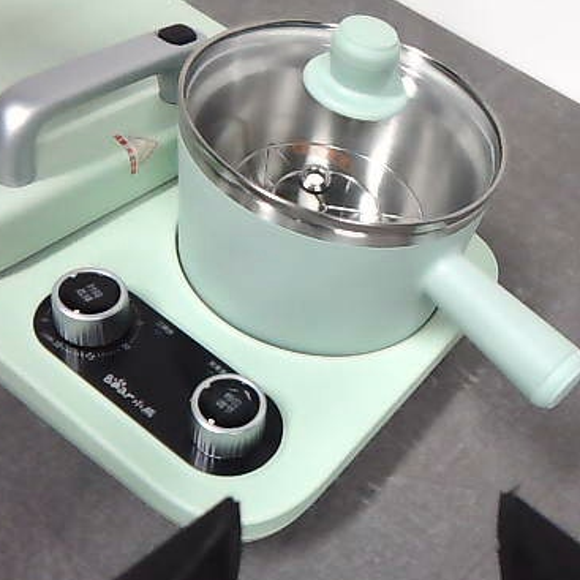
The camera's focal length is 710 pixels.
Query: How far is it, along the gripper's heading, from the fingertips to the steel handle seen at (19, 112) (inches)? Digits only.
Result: 9.3
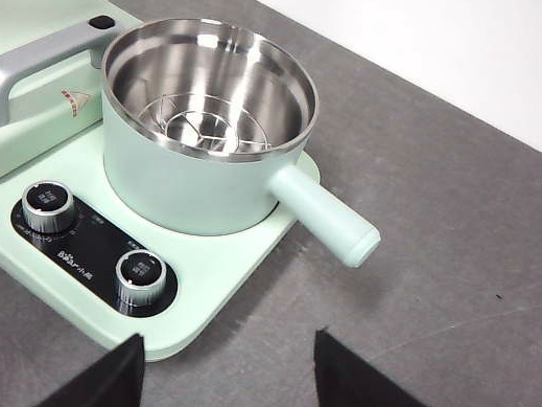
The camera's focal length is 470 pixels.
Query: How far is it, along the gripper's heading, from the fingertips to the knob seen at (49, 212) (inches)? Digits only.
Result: 7.9
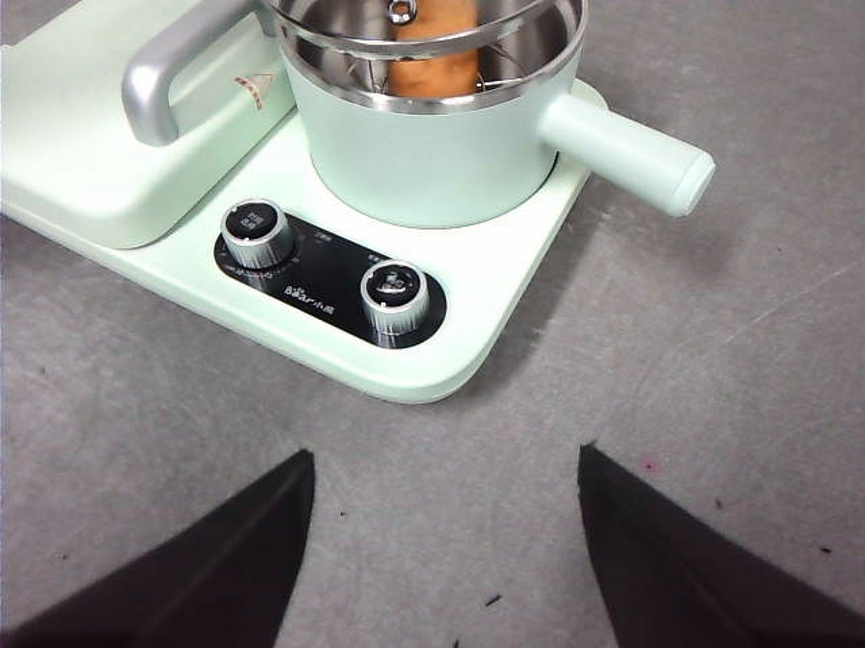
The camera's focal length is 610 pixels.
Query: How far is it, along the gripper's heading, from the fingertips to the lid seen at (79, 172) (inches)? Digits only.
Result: 8.8
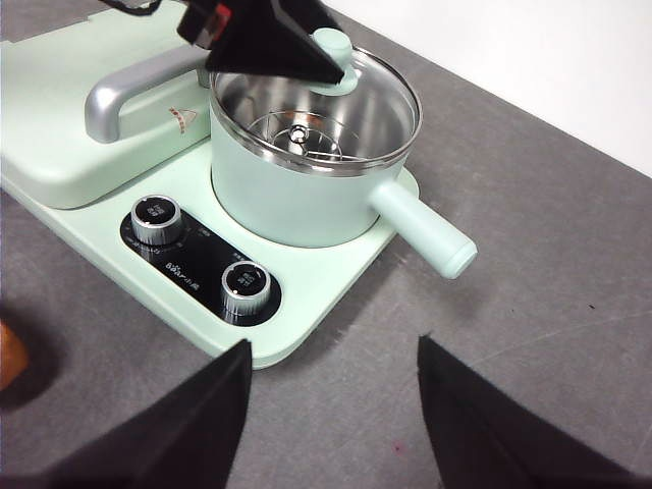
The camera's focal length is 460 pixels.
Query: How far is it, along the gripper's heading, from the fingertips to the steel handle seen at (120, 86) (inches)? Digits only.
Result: 9.5
